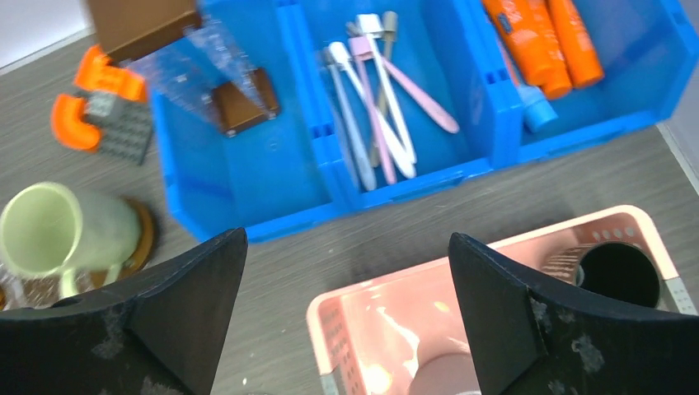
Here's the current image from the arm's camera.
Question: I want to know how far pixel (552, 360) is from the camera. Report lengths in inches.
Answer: Looks like 2.9 inches.

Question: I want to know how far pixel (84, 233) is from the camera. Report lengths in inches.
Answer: Looks like 12.9 inches.

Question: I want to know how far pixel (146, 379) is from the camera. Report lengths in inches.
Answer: Looks like 3.1 inches.

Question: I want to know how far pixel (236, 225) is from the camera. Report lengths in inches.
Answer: Looks like 16.2 inches.

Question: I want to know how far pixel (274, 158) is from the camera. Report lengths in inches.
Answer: Looks like 16.8 inches.

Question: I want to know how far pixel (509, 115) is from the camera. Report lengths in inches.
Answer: Looks like 11.4 inches.

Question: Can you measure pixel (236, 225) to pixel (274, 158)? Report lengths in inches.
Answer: 3.5 inches

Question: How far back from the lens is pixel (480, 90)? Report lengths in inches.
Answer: It's roughly 12.0 inches from the lens.

